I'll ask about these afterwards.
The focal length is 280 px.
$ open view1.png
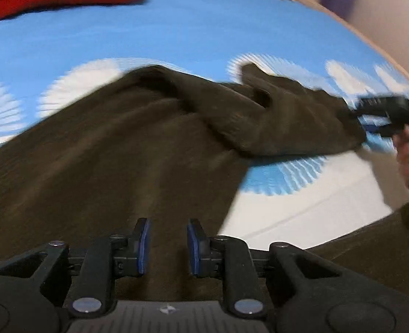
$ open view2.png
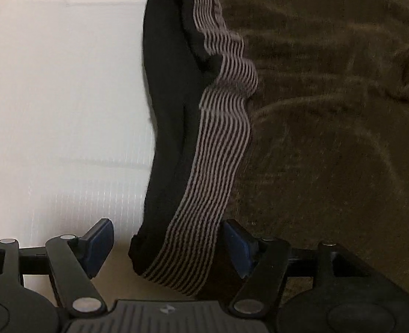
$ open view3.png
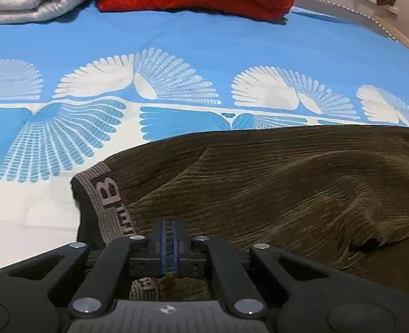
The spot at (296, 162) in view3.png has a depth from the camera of 34.9 centimeters.
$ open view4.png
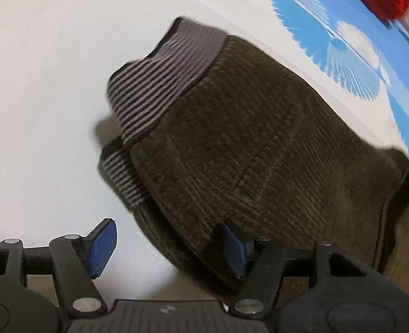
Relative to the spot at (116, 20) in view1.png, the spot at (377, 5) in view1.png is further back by 54.3 centimeters.
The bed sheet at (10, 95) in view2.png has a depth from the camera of 16.4 centimeters.
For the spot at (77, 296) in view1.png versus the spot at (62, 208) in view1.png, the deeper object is the spot at (62, 208) in view1.png.
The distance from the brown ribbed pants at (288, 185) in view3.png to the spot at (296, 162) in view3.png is 4.1 centimeters.
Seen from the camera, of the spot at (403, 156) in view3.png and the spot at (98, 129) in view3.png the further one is the spot at (403, 156) in view3.png.
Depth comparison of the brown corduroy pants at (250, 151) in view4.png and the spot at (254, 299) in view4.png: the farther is the brown corduroy pants at (250, 151) in view4.png.
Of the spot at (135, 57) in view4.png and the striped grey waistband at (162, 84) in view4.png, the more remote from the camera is the spot at (135, 57) in view4.png.
